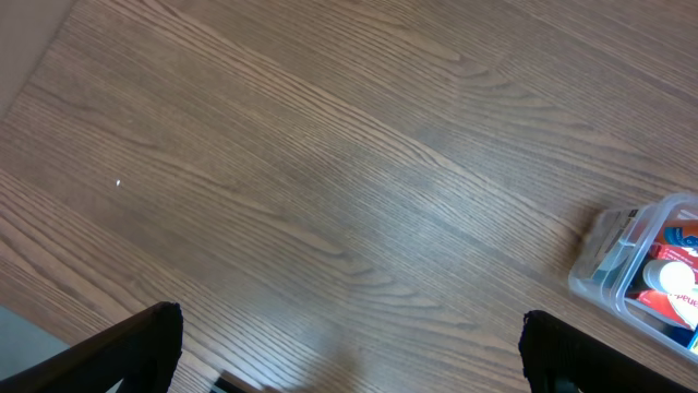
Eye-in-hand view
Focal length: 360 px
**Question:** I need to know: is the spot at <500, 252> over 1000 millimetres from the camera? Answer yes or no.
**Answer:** no

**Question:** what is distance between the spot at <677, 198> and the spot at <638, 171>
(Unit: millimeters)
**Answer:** Close to 108 millimetres.

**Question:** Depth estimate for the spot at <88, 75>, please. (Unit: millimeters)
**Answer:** About 445 millimetres from the camera.

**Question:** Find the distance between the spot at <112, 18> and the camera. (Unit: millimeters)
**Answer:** 449 millimetres or so.

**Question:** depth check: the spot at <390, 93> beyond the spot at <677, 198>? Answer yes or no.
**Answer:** yes

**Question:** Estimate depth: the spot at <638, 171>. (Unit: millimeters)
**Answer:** Around 431 millimetres.

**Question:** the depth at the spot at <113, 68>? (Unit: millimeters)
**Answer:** The spot at <113, 68> sits about 445 millimetres away.

